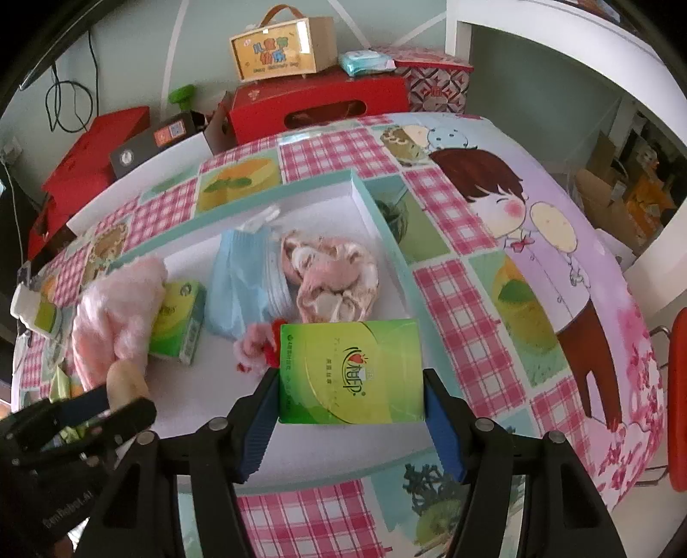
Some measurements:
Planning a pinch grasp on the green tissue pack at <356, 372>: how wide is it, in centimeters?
~6.0cm

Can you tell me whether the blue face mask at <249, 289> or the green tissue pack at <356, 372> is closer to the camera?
The green tissue pack

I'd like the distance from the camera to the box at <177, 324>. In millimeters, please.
~167mm

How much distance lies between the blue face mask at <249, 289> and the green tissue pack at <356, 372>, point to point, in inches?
~4.0in

